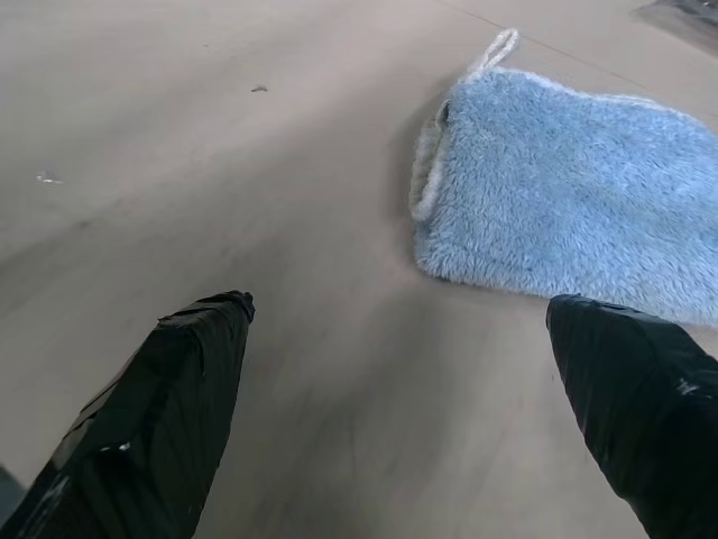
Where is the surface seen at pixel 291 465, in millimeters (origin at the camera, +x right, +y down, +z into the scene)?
(-15, 47, 106)

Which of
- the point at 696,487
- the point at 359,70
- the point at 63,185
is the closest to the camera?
the point at 696,487

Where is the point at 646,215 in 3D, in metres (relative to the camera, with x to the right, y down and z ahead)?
(0.104, -0.019, 0.155)

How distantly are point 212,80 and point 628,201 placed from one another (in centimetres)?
18.5

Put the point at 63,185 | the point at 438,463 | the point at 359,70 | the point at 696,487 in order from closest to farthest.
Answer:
the point at 696,487, the point at 438,463, the point at 63,185, the point at 359,70

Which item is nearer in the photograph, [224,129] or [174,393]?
[174,393]

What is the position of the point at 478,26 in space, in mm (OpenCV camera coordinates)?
(79, -154, 278)

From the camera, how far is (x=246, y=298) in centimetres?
10.0

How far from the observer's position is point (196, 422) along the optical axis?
0.071m

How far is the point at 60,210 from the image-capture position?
0.147 metres

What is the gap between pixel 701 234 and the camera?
155mm

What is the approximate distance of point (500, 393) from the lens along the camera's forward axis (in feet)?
0.412

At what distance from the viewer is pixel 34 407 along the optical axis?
0.107 meters

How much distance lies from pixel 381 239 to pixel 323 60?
0.128 meters

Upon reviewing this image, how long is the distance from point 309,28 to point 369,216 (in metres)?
0.152

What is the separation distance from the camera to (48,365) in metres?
0.114

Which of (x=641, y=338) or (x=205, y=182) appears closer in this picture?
(x=641, y=338)

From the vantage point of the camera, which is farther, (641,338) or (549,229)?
(549,229)

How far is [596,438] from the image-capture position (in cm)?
7.9

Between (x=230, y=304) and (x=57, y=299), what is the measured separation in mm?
68

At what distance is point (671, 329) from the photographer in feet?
0.238

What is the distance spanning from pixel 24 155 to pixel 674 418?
0.669ft

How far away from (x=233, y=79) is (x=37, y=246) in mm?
119
